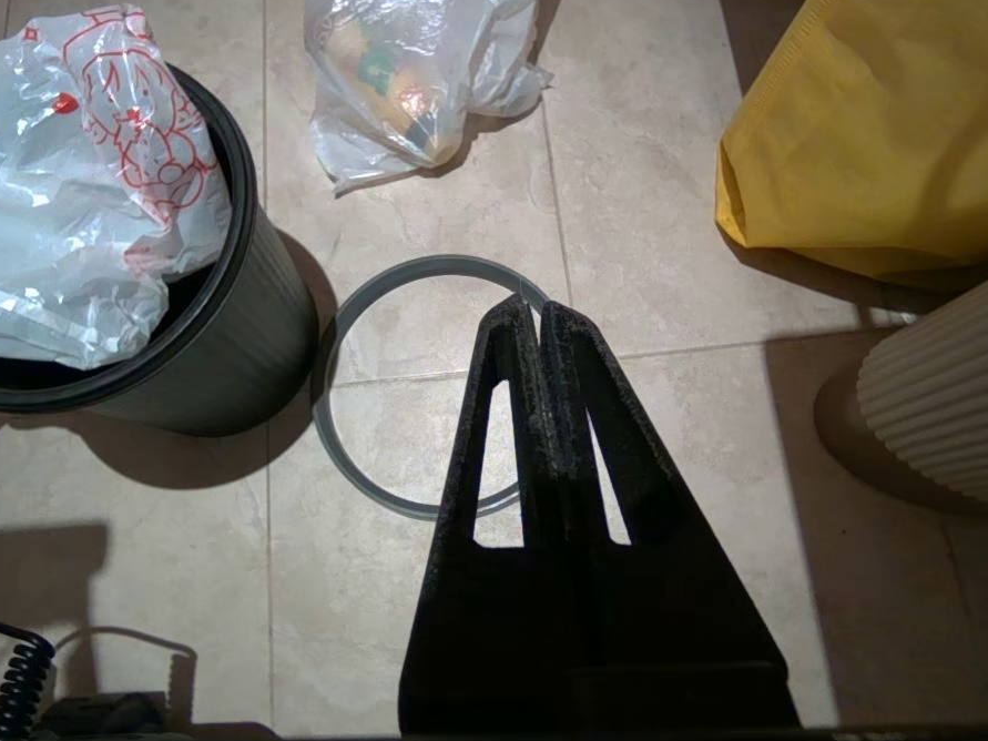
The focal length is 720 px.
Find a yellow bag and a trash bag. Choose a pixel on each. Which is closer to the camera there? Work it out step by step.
Yellow bag: at (963, 114), depth ≈ 47.2 cm
Trash bag: at (420, 29), depth ≈ 69.8 cm
Comparison: 47.2 < 69.8
Answer: yellow bag
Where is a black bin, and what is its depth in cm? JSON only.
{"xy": [219, 373], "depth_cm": 52.3}
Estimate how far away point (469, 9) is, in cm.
68.3
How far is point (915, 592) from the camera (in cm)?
61.0
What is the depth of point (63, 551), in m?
0.653
